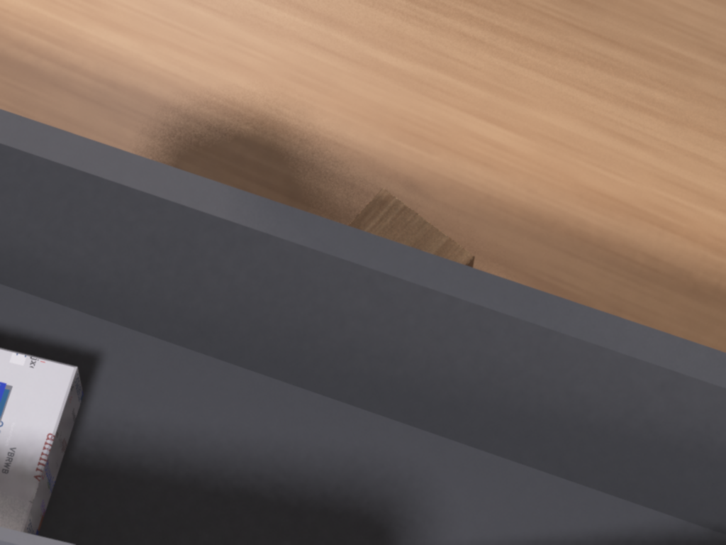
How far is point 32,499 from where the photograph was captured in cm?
77.2

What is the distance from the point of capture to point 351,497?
804mm

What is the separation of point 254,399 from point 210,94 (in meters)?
0.127

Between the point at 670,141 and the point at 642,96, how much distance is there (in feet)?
0.071

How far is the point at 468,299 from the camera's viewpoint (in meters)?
0.709

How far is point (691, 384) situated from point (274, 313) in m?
0.147

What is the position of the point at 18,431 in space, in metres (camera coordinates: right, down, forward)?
(-0.117, 0.054, 0.782)

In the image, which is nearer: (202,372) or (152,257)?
(152,257)

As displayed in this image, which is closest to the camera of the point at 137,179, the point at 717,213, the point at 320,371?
the point at 137,179

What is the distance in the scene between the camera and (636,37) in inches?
35.05

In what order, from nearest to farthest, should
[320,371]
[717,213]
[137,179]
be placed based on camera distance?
[137,179]
[320,371]
[717,213]

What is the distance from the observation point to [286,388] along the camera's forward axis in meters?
0.820

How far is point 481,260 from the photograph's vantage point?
84.8 centimetres

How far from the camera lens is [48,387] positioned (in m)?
0.789

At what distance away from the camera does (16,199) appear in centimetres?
76.1

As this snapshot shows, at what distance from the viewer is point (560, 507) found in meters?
0.805

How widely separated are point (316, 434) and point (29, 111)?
170 millimetres

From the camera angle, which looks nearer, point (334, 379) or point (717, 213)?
point (334, 379)

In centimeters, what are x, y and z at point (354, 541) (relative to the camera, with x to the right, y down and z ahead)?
(-0.3, 9.3, 79.7)

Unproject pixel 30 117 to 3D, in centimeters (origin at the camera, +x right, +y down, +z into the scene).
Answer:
(-12.5, -5.9, 86.7)

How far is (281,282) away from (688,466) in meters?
0.148

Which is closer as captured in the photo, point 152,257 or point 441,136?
point 152,257

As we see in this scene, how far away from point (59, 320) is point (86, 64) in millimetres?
108
